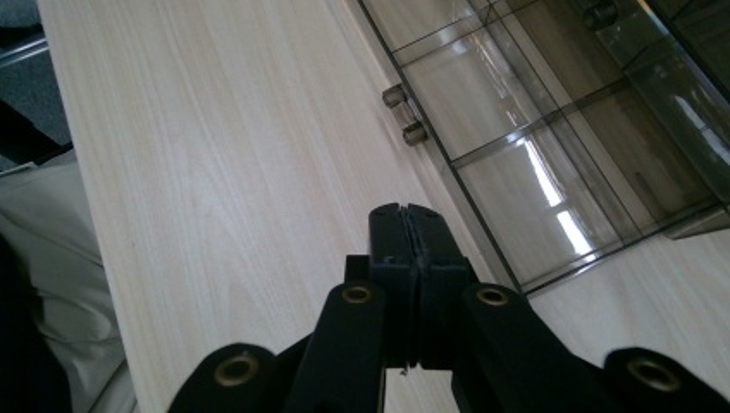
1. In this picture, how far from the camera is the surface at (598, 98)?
approx. 209 millimetres
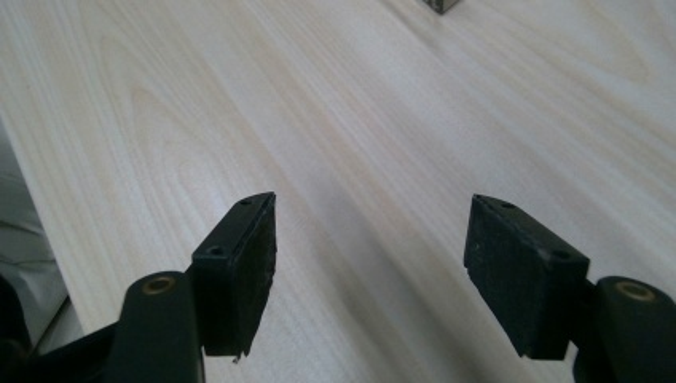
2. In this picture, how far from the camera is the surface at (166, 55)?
approx. 173 millimetres
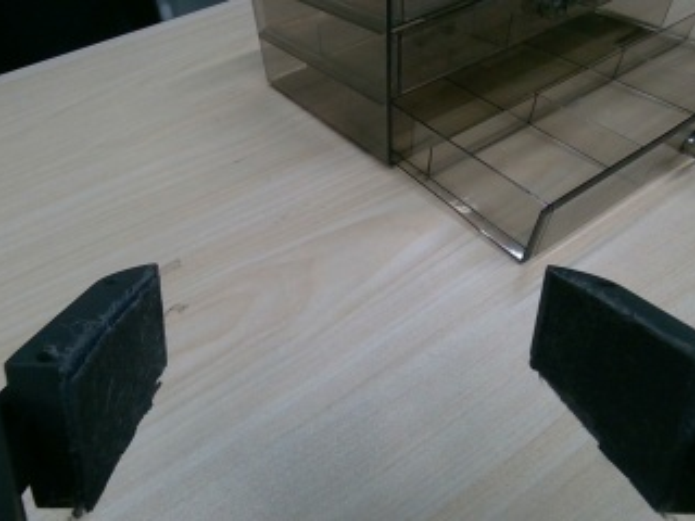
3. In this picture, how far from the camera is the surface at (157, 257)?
approx. 218 millimetres
